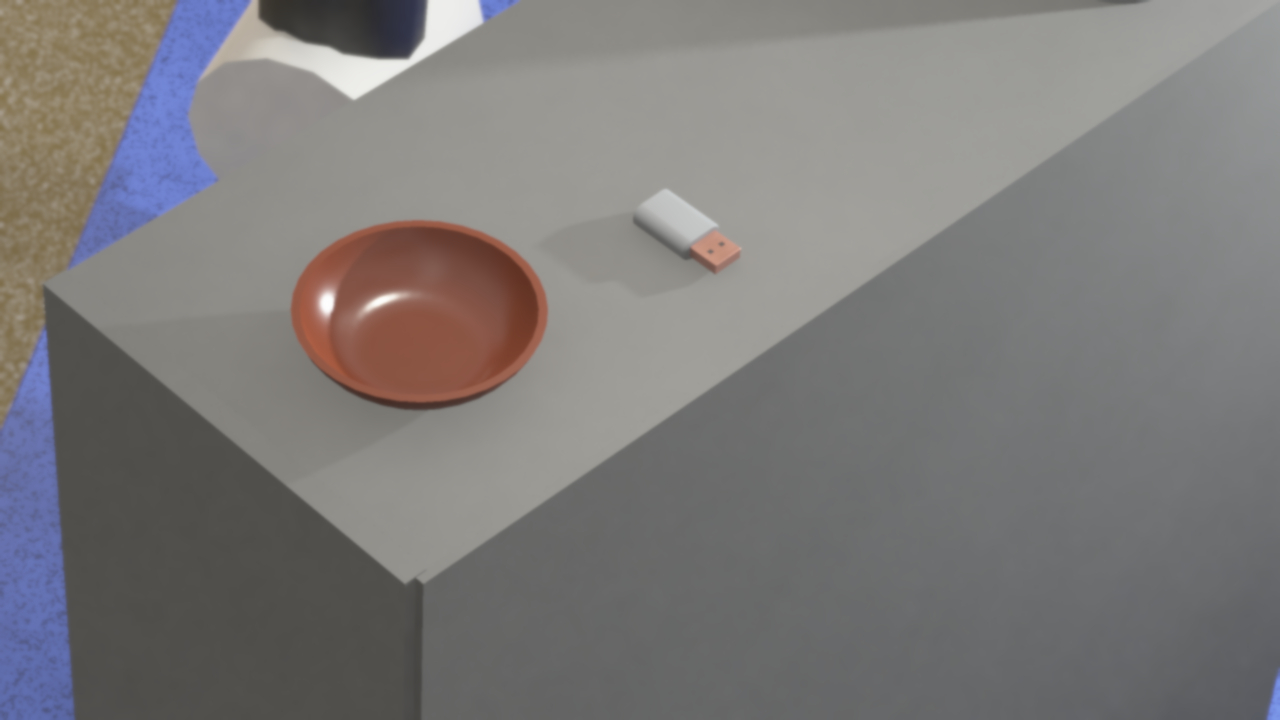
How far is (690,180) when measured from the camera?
146.1 cm

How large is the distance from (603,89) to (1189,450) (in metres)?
0.340

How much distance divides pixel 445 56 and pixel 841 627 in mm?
254

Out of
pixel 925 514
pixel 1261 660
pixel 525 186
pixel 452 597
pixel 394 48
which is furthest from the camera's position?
pixel 394 48

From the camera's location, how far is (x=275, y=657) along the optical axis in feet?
4.664

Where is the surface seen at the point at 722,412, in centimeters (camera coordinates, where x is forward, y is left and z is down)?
(140.9, -2.7, 1.7)

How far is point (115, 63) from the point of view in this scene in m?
3.688

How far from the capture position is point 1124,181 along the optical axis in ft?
5.021

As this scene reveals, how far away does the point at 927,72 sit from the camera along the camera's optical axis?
1.505 meters

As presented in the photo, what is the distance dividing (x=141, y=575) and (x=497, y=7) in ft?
3.167

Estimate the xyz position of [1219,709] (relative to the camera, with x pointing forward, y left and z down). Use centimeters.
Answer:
(189.2, -25.3, 15.3)

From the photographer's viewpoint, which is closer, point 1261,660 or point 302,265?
point 302,265

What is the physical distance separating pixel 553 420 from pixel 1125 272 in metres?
0.285

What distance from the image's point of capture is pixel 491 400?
1.385 meters

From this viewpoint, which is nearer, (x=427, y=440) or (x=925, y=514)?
(x=427, y=440)

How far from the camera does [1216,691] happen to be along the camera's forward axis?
187.7 cm

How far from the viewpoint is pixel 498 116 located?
147.9 cm

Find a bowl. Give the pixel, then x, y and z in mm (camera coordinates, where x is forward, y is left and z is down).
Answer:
(419,314), at (1405, 71, -15)
